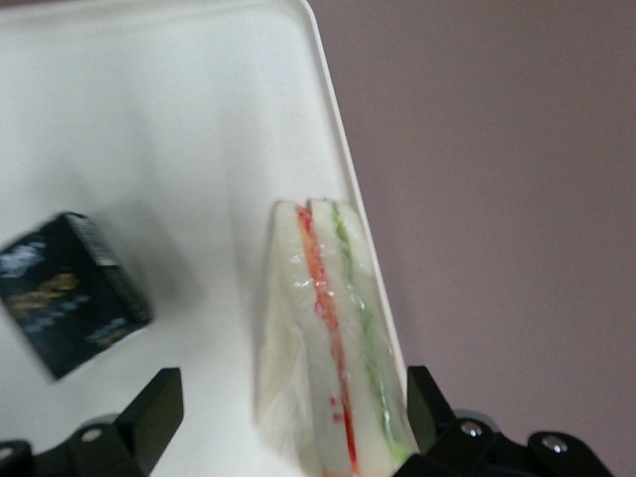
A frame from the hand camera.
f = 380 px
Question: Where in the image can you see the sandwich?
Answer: [334, 328]

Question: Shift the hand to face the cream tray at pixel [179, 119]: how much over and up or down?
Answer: left 0.082 m, up 0.117 m

